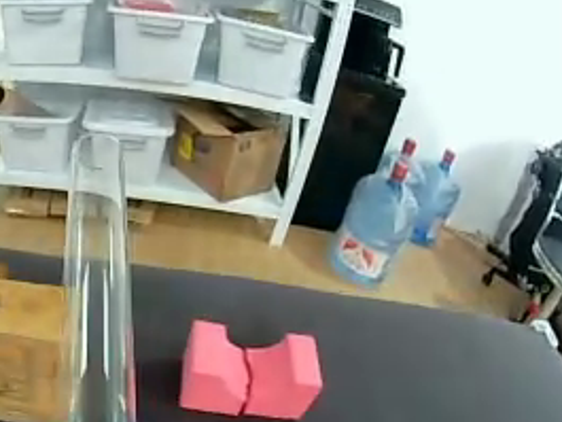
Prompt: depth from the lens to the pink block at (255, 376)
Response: 0.27 meters from the camera.

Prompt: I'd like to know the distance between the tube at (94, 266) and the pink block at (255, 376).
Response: My estimate is 0.17 meters.

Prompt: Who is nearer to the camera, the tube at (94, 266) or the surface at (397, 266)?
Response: The tube at (94, 266) is in front.

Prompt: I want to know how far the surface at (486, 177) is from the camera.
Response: I'd estimate 2.36 meters.

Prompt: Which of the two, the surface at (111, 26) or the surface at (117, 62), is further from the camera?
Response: My answer is the surface at (111, 26).

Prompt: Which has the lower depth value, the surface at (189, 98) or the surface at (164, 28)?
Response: Pretty sure it's the surface at (164, 28).

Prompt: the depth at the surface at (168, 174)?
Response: 1.65 meters, roughly.

